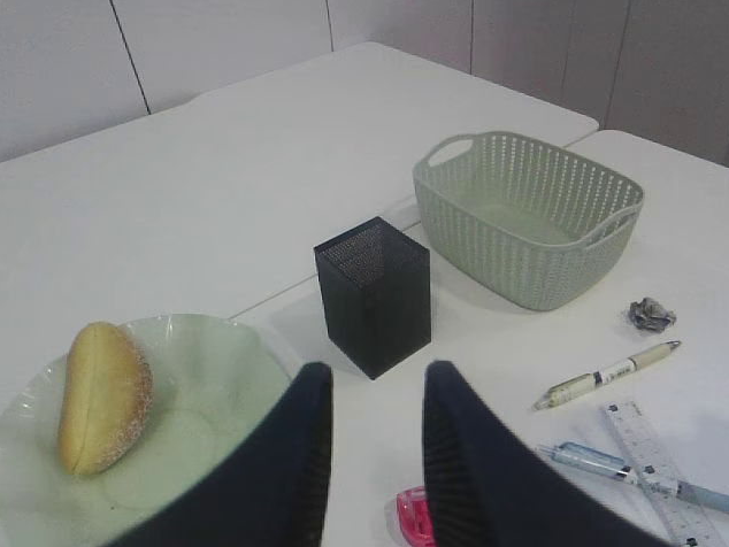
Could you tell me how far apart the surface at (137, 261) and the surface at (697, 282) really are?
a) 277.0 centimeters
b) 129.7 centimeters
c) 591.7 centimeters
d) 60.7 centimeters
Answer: d
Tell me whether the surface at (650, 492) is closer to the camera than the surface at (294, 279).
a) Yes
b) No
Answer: a
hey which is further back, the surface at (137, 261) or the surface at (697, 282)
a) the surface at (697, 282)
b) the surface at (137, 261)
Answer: b
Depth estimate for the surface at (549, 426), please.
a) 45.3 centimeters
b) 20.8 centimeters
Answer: a
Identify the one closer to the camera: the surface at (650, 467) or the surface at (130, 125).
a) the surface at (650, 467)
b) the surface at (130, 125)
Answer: a
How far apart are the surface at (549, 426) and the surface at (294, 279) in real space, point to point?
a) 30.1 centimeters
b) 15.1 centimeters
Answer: a
